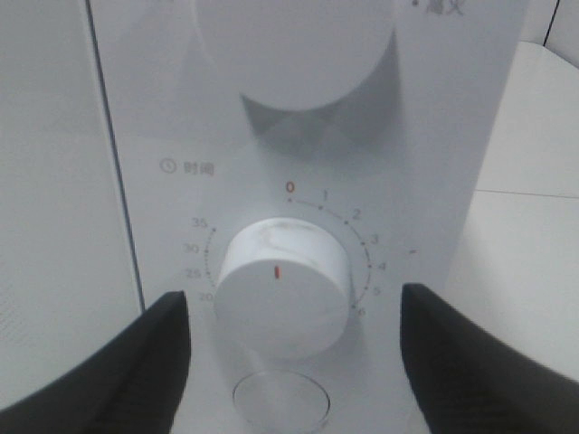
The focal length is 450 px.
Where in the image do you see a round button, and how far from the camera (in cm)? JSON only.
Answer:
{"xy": [280, 398], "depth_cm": 16.6}

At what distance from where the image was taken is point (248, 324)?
123 millimetres

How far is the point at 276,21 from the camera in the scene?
0.082m

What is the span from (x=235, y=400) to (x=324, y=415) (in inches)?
1.31

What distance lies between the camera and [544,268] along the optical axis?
0.315m

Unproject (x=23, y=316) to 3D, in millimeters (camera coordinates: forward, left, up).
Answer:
(157, 91, -40)

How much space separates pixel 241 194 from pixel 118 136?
0.113ft

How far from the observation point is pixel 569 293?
0.966 ft

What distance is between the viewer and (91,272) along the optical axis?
14.3cm

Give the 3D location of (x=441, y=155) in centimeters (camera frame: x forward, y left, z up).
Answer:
(11.1, -3.7, 1.1)

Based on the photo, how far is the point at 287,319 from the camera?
0.121m

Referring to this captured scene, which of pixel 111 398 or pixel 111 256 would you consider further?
pixel 111 256

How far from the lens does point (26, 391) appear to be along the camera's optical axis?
0.179m

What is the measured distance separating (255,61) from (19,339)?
141 millimetres

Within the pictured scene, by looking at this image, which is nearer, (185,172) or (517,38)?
(517,38)

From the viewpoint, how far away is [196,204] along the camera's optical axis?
0.125 m

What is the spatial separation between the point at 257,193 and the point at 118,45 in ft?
0.158

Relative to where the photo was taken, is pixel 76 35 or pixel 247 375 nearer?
pixel 76 35
